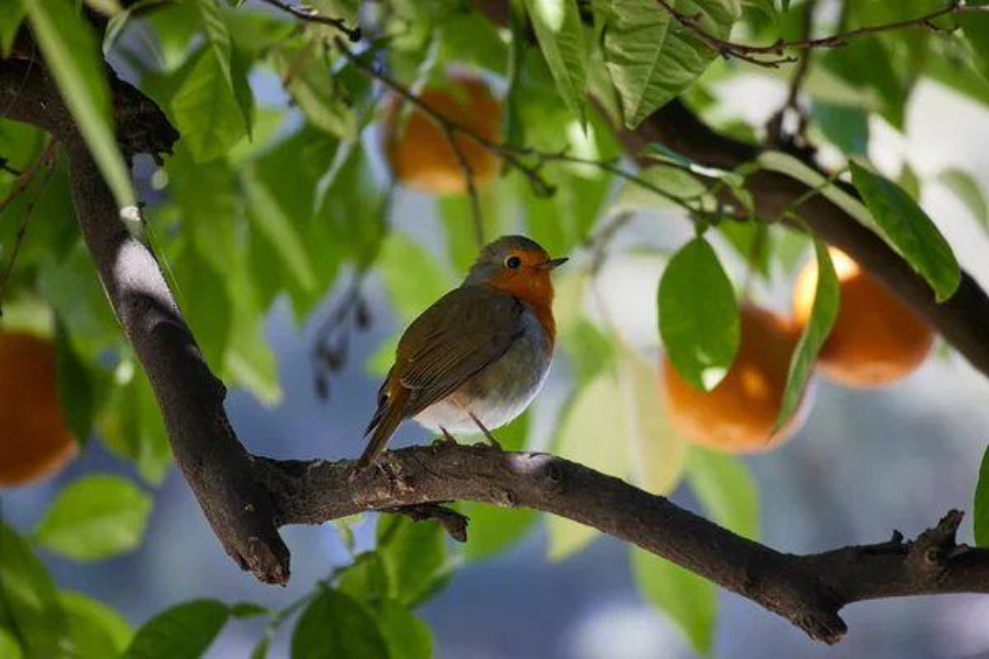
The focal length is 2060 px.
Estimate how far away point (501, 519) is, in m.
1.067
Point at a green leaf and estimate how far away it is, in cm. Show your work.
Position in the image: (811, 335)
Edges: (773, 432), (826, 246)
Apparent size = √((826 − 773)² + (432 − 246)²) = 193 px
Actual size ≈ 8.0 cm
Distance = focal length × actual size / apparent size = 2060 × 8.0 / 193 = 85.4 cm
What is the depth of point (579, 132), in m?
1.053
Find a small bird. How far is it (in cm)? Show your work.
Position in the image: (473, 350)
Edges: (355, 473), (549, 257)
Apparent size = √((549 − 355)² + (473 − 257)²) = 290 px
Actual size ≈ 12.7 cm
Distance = focal length × actual size / apparent size = 2060 × 12.7 / 290 = 90.2 cm
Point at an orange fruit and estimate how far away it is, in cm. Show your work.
Position in the image: (740, 389)
Edges: (693, 440), (798, 328)
Apparent size = √((798 − 693)² + (440 − 328)²) = 154 px
Actual size ≈ 7.4 cm
Distance = focal length × actual size / apparent size = 2060 × 7.4 / 154 = 99.0 cm
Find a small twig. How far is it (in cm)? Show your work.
Position in the image: (506, 150)
Edges: (335, 42), (704, 213)
Apparent size = √((704 − 335)² + (213 − 42)²) = 407 px
Actual size ≈ 19.5 cm
Distance = focal length × actual size / apparent size = 2060 × 19.5 / 407 = 98.7 cm
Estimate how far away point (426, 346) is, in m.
0.864
